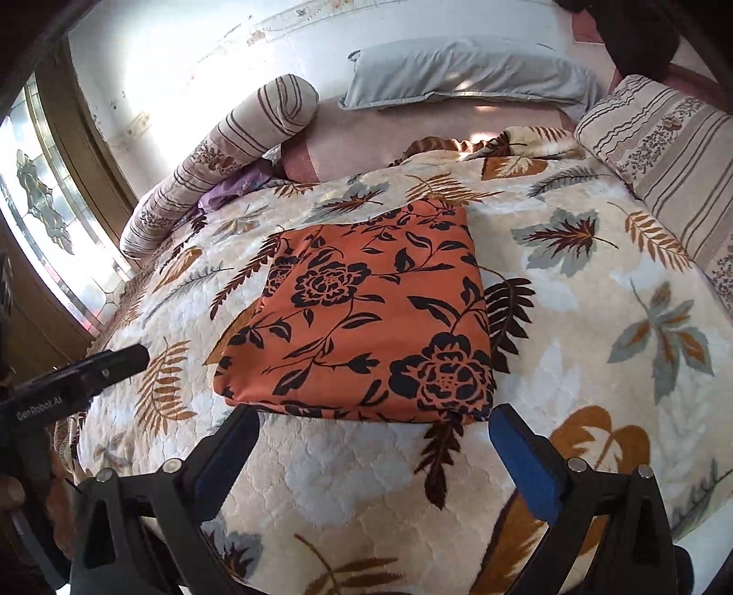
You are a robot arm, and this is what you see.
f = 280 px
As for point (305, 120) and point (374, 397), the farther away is point (305, 120).
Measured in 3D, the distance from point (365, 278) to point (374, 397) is 12.9 cm.
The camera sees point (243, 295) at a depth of 39.6 cm.
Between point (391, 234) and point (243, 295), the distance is 24.1 cm.
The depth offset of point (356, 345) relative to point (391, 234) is -9.0 cm.
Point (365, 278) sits 27.5 cm from the camera.
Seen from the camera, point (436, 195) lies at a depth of 43.1 cm.
